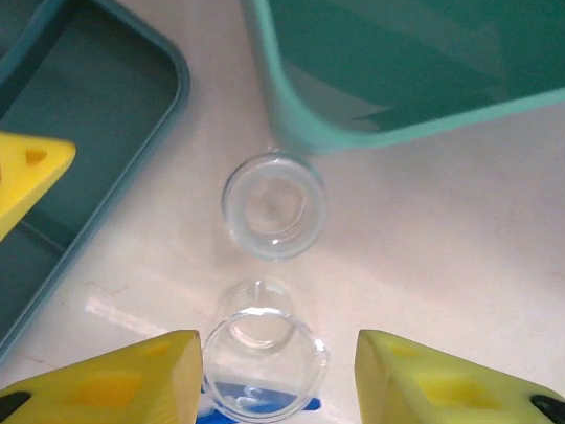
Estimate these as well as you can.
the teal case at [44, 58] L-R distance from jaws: 12 cm to the left.
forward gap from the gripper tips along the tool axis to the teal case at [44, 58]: 15 cm.
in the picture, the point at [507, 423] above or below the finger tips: Below.
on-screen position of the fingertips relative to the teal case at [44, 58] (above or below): Below.
